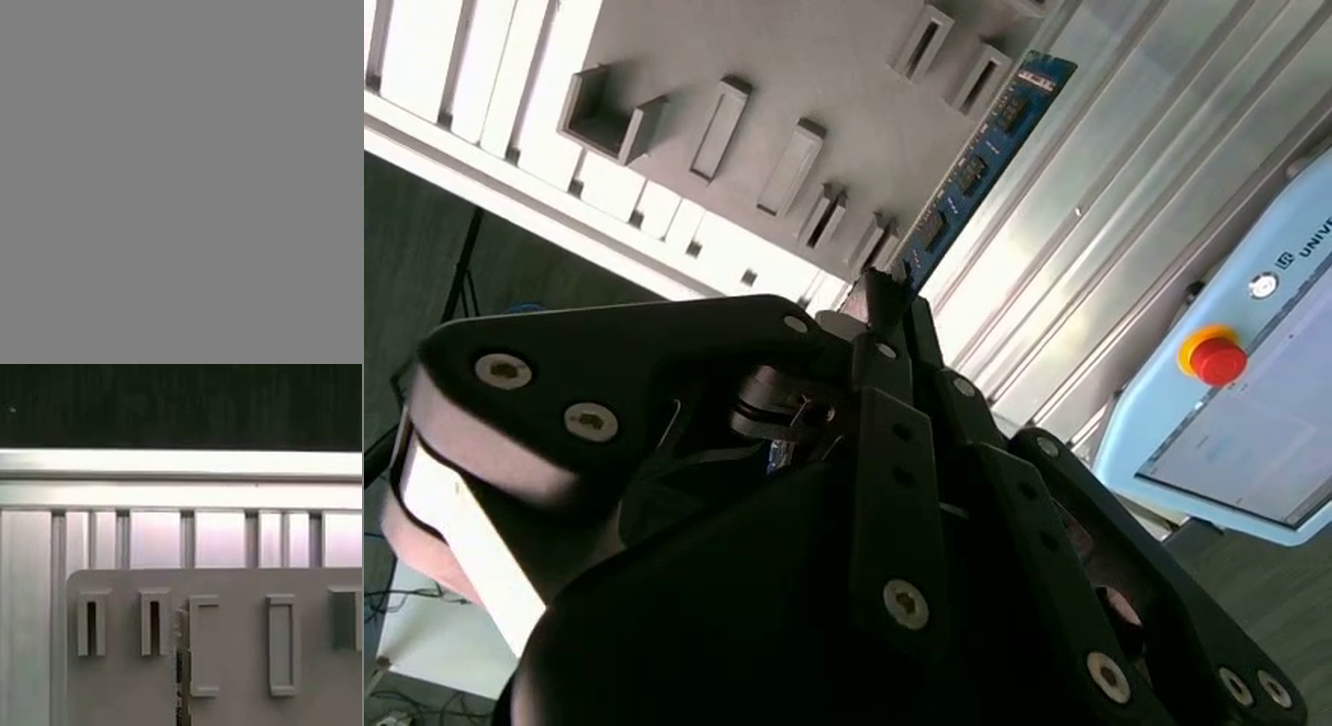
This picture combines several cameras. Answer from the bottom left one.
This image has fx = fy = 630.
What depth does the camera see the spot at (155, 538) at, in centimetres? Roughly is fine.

Somewhere near 39 centimetres.

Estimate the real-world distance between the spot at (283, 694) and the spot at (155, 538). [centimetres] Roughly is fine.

Looks like 12 centimetres.

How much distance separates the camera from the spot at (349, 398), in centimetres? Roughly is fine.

123 centimetres.

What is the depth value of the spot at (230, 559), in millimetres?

The spot at (230, 559) sits about 388 millimetres away.

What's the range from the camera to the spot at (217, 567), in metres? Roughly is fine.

It's about 0.39 metres away.

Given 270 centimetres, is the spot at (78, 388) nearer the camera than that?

yep

